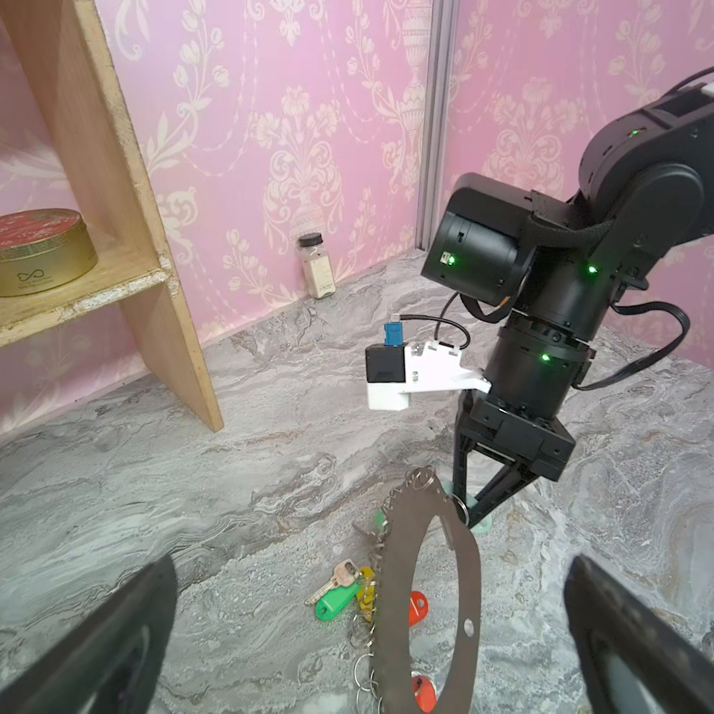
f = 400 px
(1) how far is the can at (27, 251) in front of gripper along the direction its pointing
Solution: Around 10.9 inches
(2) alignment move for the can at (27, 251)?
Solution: Left by 11.1 inches, up by 0.3 inches
